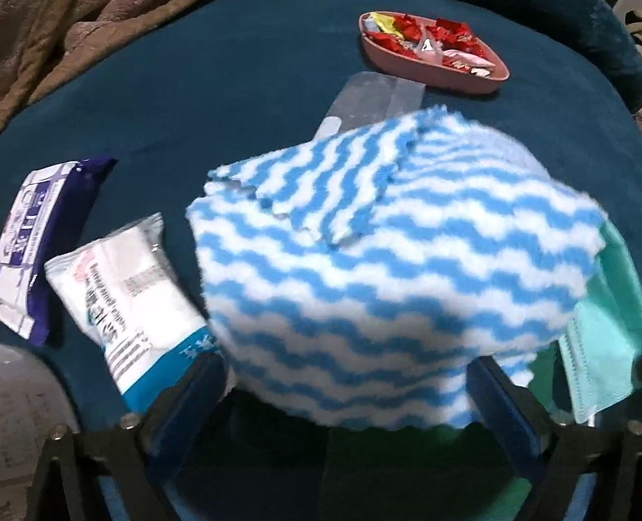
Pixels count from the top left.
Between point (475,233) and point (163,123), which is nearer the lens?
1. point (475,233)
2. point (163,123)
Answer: 1
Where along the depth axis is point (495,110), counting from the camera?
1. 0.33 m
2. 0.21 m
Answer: 2
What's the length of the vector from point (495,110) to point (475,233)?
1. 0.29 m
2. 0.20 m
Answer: 2
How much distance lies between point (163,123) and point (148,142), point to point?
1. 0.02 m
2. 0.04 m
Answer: 1
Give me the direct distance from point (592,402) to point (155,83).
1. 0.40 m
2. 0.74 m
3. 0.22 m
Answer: 1
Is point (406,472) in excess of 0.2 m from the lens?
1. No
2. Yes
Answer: 1
